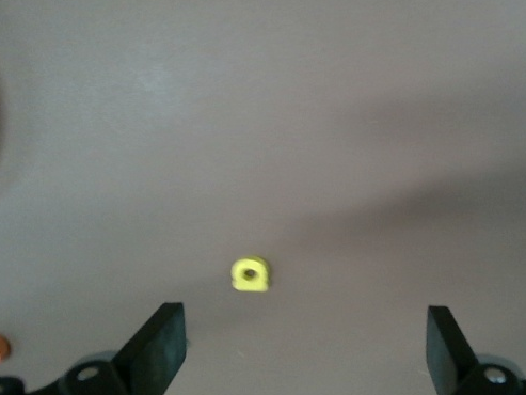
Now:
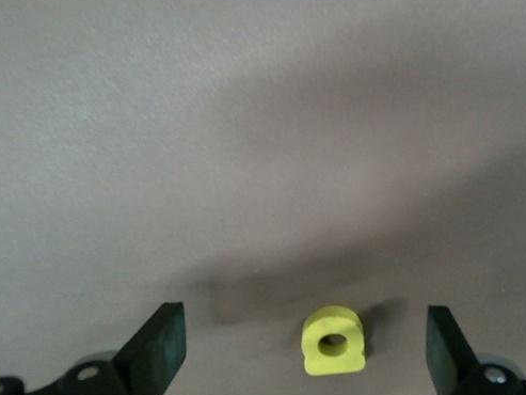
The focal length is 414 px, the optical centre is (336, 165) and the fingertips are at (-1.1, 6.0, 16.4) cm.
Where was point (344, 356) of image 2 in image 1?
[256, 282]
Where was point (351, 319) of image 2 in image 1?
[262, 263]
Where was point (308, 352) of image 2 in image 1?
[236, 277]
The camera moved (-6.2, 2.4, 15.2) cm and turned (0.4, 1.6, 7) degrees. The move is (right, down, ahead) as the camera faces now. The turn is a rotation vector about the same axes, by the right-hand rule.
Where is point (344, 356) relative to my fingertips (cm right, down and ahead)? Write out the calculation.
In image 1: (256, 282)
Lens distortion: small
With the camera's turn undone = (256, 282) rotated by (-0.4, -1.6, -7) degrees = (259, 295)
Parallax in x = 259 - 344 = -85 px
Pixels from centre = 259 - 336 = -77 px
Depth = (focal length * move right - pixels from centre * move ahead) / parallax = (414 * (-6.2) - (-77) * 15.2) / (-85) = (-2566.8 - (-1170.4)) / (-85) = -1396.4 / (-85) = 16.4 cm
Right of the camera = (x - centre x) * depth / focal length = (344 - 336) * 16.4 / 414 = 0.3 cm
Down from the camera = (y - centre y) * depth / focal length = (356 - 165) * 16.4 / 414 = 7.6 cm
From the fingertips = (right, down, depth) - fingertips = (0.3, 7.6, 16.4) - (-1.1, 6.0, 16.4) = (1.4, 1.6, 0.0) cm
Between the fingers? maybe
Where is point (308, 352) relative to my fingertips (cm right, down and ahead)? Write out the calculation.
In image 1: (236, 277)
Lens distortion: small
With the camera's turn undone = (236, 277) rotated by (-0.4, -1.6, -7) degrees = (238, 293)
Parallax in x = 238 - 308 = -70 px
Pixels from centre = 238 - 336 = -98 px
Depth = (focal length * move right - pixels from centre * move ahead) / parallax = (414 * (-6.2) - (-98) * 15.2) / (-70) = (-2566.8 - (-1489.6)) / (-70) = -1077.2 / (-70) = 15.4 cm
Right of the camera = (x - centre x) * depth / focal length = (308 - 336) * 15.4 / 414 = -1.0 cm
Down from the camera = (y - centre y) * depth / focal length = (352 - 165) * 15.4 / 414 = 7.0 cm
From the fingertips = (right, down, depth) - fingertips = (-1.0, 7.0, 15.4) - (-1.1, 6.0, 16.4) = (0.1, 1.0, -1.0) cm
Between the fingers? yes
